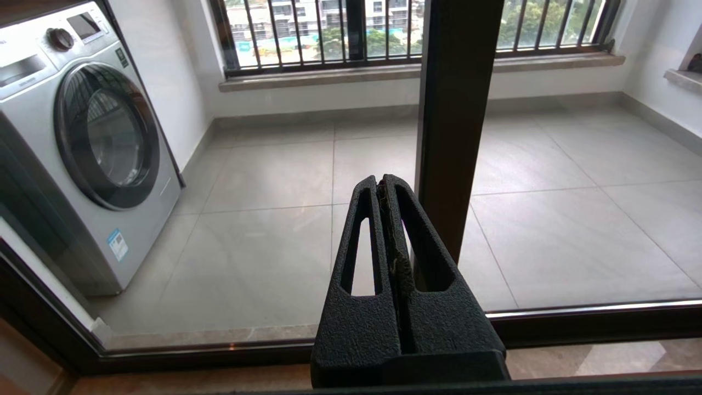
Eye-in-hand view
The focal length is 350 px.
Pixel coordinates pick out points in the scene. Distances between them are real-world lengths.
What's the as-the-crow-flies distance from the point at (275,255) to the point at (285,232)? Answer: approximately 0.4 feet
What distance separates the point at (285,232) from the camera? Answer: approximately 4.6 feet
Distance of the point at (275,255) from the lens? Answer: approximately 4.3 feet
